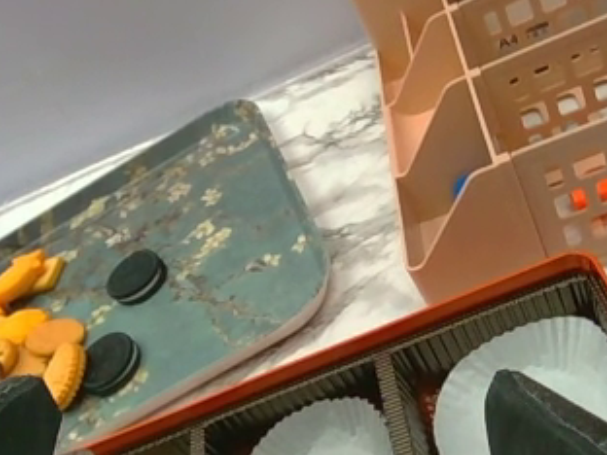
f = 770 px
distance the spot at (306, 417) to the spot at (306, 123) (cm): 32.0
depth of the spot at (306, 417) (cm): 38.1
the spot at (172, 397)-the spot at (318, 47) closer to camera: spot at (172, 397)
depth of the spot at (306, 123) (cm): 64.4
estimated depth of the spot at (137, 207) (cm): 66.7
